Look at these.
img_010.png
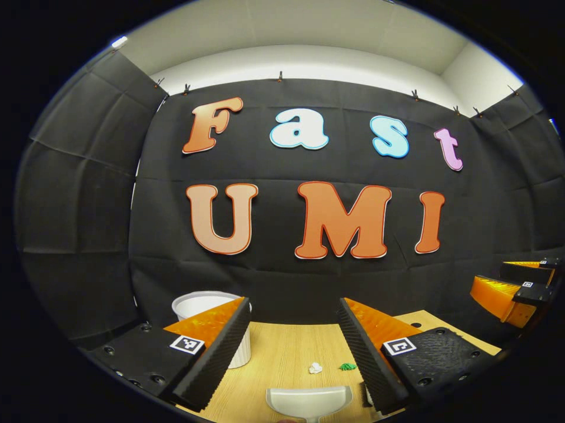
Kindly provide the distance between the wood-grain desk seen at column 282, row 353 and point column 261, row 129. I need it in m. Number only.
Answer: 0.936
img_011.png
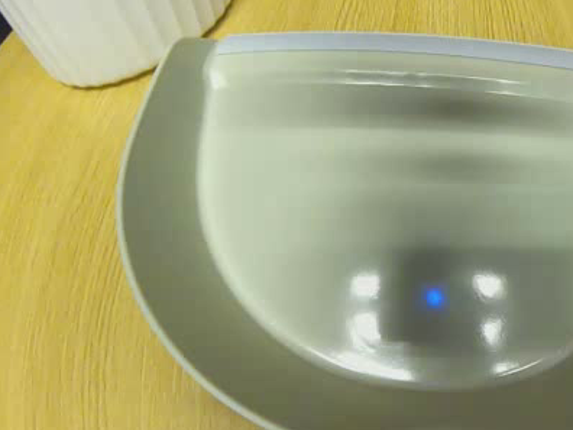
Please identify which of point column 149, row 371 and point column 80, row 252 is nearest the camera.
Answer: point column 149, row 371
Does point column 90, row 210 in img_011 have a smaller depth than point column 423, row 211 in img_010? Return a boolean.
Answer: True
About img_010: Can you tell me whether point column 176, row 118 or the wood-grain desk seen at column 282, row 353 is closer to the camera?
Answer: wood-grain desk seen at column 282, row 353
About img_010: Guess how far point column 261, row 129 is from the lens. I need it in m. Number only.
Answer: 0.676
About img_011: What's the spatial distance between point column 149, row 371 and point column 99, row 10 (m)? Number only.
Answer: 0.220
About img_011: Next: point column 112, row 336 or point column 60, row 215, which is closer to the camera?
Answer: point column 112, row 336
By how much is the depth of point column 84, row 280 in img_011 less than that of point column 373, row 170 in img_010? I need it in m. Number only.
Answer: 0.417
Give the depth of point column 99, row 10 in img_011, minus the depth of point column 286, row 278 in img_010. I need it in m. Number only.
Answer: -0.396
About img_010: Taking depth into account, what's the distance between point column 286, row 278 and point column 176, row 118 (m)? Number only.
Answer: 0.949
